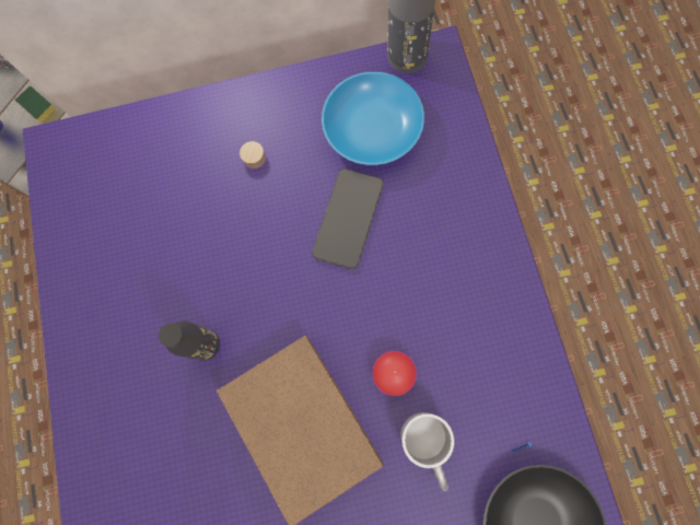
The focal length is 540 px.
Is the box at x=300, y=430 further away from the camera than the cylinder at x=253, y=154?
No.
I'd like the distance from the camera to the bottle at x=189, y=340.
709 millimeters.
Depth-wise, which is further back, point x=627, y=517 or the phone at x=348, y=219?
Point x=627, y=517.
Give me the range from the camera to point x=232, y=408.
747 millimeters.
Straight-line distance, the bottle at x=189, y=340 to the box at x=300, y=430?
191 millimeters.
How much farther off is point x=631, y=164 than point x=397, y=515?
1084 millimeters.
